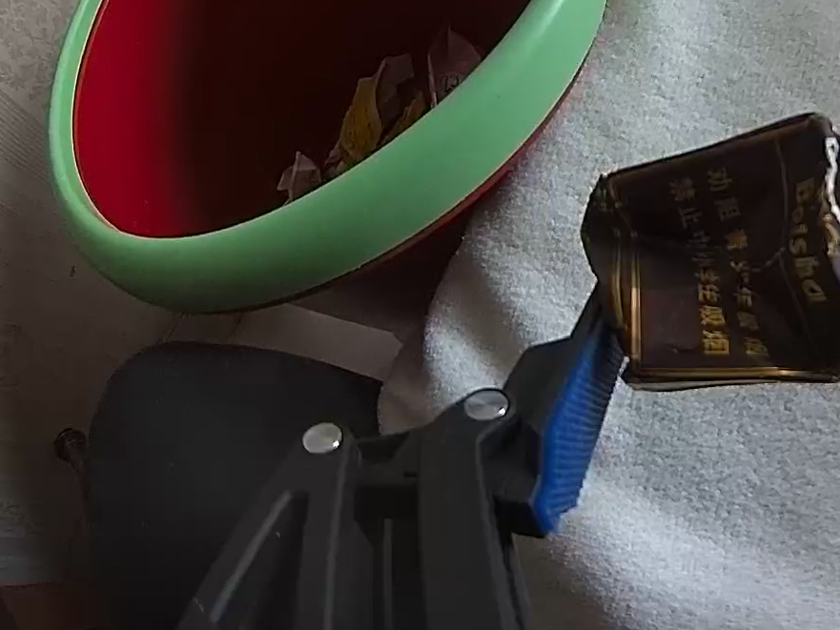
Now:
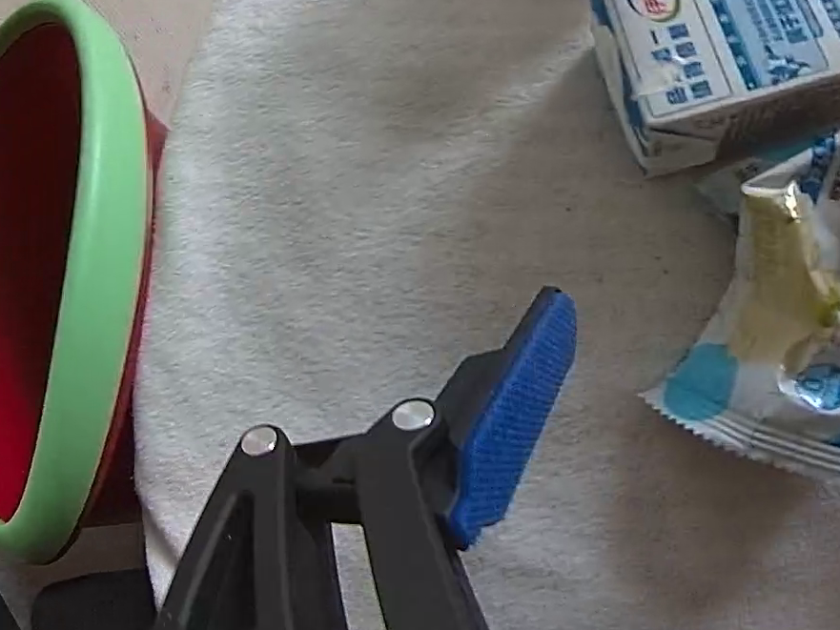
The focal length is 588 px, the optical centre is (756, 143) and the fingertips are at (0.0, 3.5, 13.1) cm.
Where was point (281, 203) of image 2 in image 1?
[787, 39]
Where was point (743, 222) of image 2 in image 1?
out of view
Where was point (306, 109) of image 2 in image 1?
out of view
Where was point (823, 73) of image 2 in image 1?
out of view
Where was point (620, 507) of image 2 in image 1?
out of view
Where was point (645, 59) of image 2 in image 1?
out of view
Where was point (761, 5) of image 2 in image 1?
out of view
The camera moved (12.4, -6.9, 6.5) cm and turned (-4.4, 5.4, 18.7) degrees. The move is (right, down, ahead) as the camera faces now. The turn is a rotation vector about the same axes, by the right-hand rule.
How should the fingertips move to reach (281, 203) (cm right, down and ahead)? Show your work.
Same point in image 1: (787, 39)
Lens distortion: too large to triangulate
Depth by eye ≈ 13.6 cm
Right of the camera ≈ -14.6 cm
Down from the camera ≈ 1.9 cm
Offset = (right, down, depth) - fingertips = (-14.6, 1.9, 13.6) - (0.0, 3.5, 13.1) = (-14.6, -1.6, 0.5) cm
Would the fingertips close on that exact spot? no
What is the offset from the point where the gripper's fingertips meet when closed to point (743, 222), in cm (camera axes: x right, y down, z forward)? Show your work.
Same point in image 1: out of view, so can't triangulate
Depth by eye ≈ 14.3 cm
Right of the camera = (x - centre x) * depth / focal length = (743 - 756) * 14.3 / 588 = -0.3 cm
Down from the camera = (y - centre y) * depth / focal length = (222 - 143) * 14.3 / 588 = 1.9 cm
Offset = (right, down, depth) - fingertips = (-0.3, 1.9, 14.3) - (0.0, 3.5, 13.1) = (-0.3, -1.6, 1.2) cm
Would the fingertips close on that exact spot? no
